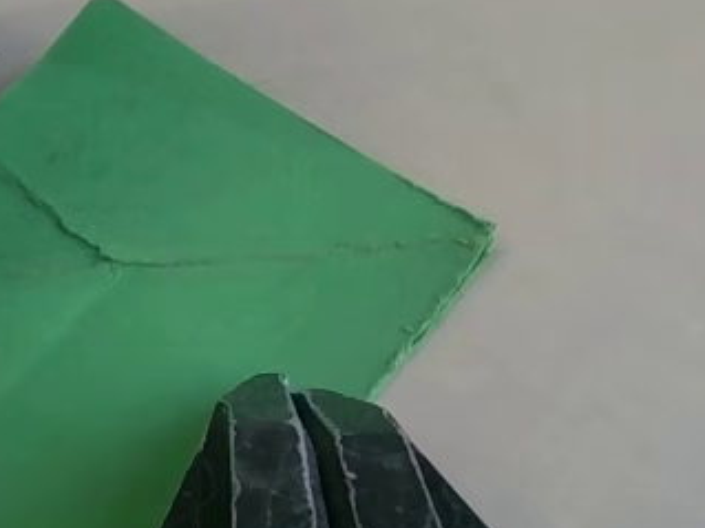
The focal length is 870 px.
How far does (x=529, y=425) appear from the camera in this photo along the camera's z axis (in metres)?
0.11

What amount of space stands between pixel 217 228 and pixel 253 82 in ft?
0.10

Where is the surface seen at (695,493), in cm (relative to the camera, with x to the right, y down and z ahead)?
(4.2, 2.8, 11.1)

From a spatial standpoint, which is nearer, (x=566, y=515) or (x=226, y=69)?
(x=566, y=515)

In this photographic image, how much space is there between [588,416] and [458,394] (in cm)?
1.7

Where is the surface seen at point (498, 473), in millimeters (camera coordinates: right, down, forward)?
(18, 26, 108)

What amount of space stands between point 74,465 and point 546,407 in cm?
6.0

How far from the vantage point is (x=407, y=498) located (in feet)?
0.23

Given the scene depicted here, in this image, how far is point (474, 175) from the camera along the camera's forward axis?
0.448ft

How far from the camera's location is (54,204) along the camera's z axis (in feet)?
0.40

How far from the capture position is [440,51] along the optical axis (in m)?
0.15

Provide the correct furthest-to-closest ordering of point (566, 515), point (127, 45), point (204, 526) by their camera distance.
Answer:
point (127, 45)
point (566, 515)
point (204, 526)

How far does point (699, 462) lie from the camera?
114mm

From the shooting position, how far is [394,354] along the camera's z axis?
115 millimetres

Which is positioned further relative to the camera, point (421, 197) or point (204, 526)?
point (421, 197)

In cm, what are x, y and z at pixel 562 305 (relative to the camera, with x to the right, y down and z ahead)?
(2.9, 0.6, 12.5)

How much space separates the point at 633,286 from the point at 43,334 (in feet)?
0.27

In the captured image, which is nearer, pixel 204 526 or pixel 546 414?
pixel 204 526

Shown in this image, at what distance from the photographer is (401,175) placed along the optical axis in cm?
13.4

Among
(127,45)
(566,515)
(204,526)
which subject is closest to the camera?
(204,526)

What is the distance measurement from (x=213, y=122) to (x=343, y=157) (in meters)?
0.02

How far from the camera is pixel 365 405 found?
0.315ft
